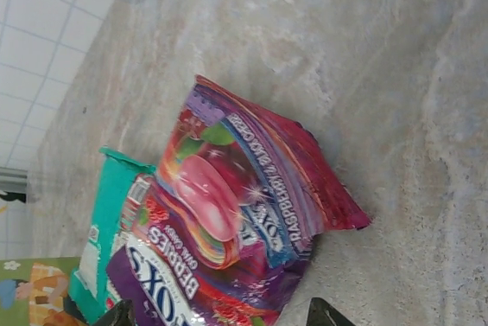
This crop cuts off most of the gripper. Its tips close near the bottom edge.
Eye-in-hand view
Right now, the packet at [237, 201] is seven centimetres from the gripper tips.
